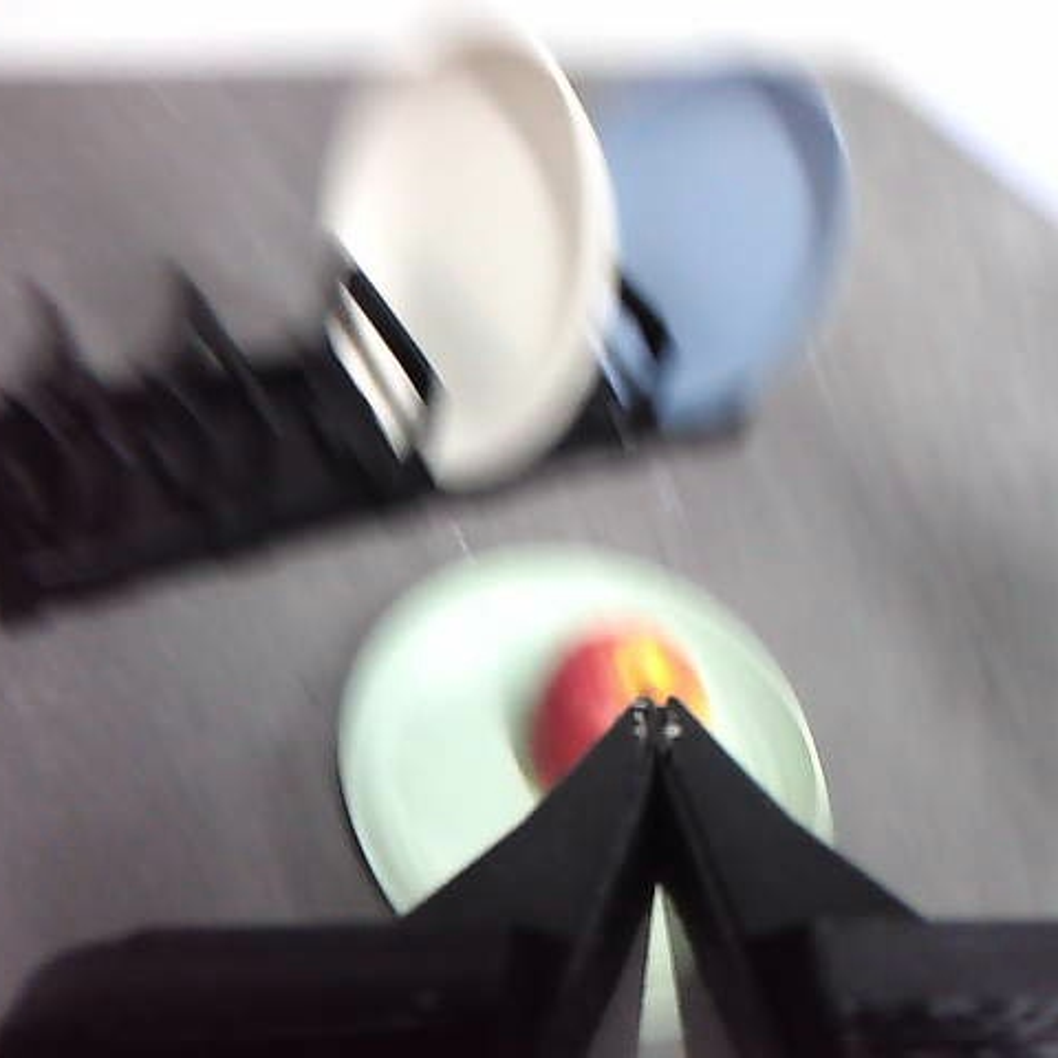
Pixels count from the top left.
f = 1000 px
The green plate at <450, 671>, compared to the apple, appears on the left side in the image.
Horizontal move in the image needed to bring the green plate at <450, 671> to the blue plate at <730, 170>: right.
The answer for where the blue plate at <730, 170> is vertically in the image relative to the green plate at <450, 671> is up.
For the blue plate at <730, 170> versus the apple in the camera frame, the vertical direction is up.
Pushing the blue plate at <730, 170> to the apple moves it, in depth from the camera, closer
